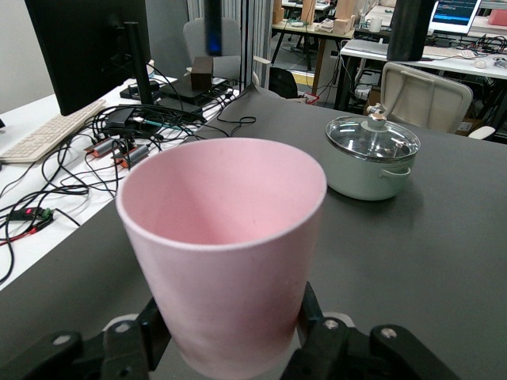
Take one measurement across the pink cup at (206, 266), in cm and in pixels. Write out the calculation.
Actual size: about 9.7 cm
Edges: (188, 364), (232, 137)
Size in the image = sqrt((232 - 188)^2 + (364 - 137)^2) = 231 px
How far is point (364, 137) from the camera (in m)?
0.758
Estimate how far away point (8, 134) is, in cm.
98.9
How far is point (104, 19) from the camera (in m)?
0.852
